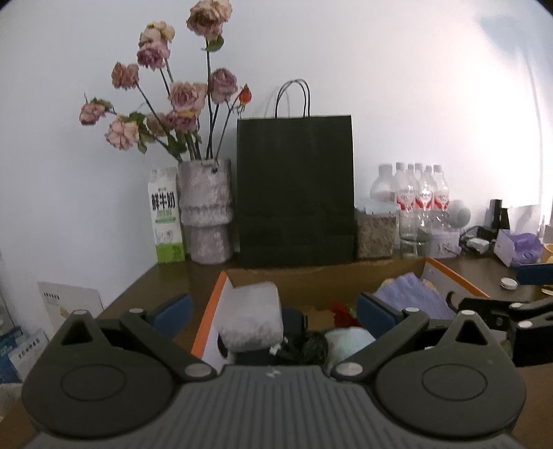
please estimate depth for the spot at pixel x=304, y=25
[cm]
54.4 cm.
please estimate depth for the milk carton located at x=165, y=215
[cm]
59.0 cm.
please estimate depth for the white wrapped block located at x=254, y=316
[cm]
26.8 cm.
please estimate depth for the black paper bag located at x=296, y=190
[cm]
55.0 cm.
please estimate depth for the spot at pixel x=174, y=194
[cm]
58.5 cm.
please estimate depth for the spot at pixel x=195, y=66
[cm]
58.4 cm.
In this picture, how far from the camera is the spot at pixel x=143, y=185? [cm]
67.4 cm.
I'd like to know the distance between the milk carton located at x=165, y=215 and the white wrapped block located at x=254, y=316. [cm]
42.5 cm.
